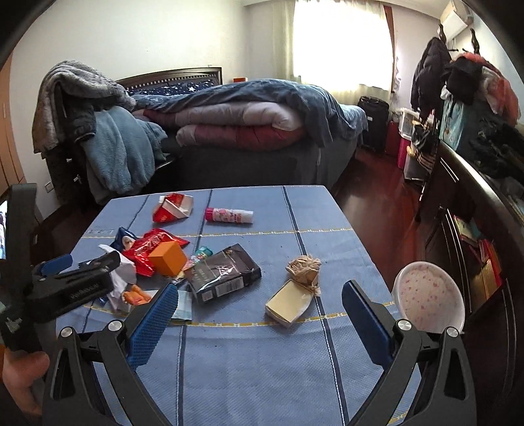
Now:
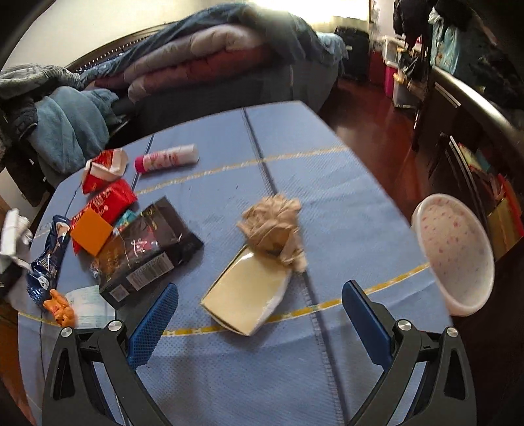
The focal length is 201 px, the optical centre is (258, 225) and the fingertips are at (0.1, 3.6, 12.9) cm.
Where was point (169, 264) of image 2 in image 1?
[242, 284]
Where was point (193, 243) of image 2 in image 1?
[257, 274]
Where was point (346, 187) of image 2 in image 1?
[347, 254]
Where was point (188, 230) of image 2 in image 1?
[257, 266]
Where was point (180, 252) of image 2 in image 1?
[249, 278]
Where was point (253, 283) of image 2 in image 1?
[294, 298]
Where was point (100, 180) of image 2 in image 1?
[170, 214]
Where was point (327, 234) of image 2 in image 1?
[333, 279]
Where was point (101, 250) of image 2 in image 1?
[183, 268]
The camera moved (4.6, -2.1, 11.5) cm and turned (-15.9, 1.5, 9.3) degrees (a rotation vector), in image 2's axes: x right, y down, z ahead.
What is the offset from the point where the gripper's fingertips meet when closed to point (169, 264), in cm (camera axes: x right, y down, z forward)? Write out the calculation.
Same point in image 1: (242, 284)
Lens distortion: too large to triangulate
Estimated depth ≈ 13.8 cm
Right of the camera ≈ -6.6 cm
Down from the camera ≈ 3.0 cm
From the fingertips = (right, down, depth) - fingertips = (-6.6, 3.0, 13.8) - (0.1, 3.6, 12.9) = (-6.7, -0.6, 0.9) cm
Between the fingers? no
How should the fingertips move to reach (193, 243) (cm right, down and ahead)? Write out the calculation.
Same point in image 1: (257, 274)
Lens distortion: small
Without the rotation = (257, 274) rotated by (15.9, -1.5, -9.3) degrees = (255, 217)
Disparity in x = 255 - 193 = 62 px
Pixels from centre = 255 - 258 = -3 px
Depth = (focal length × move right - pixels from centre × move ahead) / disparity = (201 × 4.6 - (-3) × 11.5) / 62 = (924.6 - (-34.5)) / 62 = 959.1 / 62 = 15.5 cm
Right of the camera ≈ -5.3 cm
Down from the camera ≈ 1.5 cm
From the fingertips = (right, down, depth) - fingertips = (-5.3, 1.5, 15.5) - (0.1, 3.6, 12.9) = (-5.4, -2.1, 2.6) cm
Between the fingers? no
